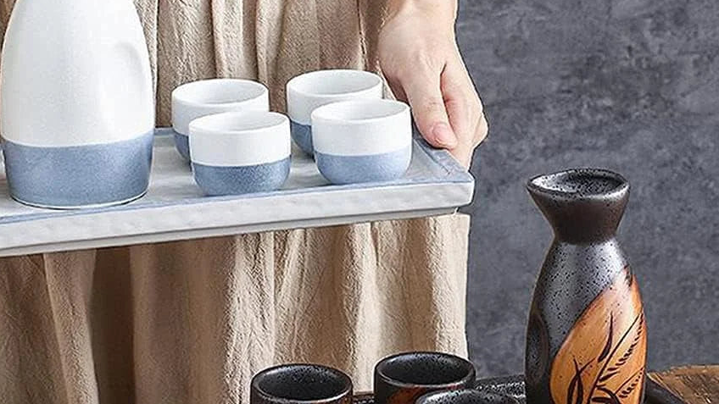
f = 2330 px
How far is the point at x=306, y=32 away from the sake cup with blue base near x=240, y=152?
About 19.2 cm.
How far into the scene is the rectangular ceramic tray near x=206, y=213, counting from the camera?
About 114.9 cm.
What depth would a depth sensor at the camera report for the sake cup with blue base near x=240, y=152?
About 114.9 cm.
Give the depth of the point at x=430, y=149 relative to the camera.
About 122.9 cm.
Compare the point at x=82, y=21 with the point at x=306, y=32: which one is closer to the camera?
The point at x=82, y=21.
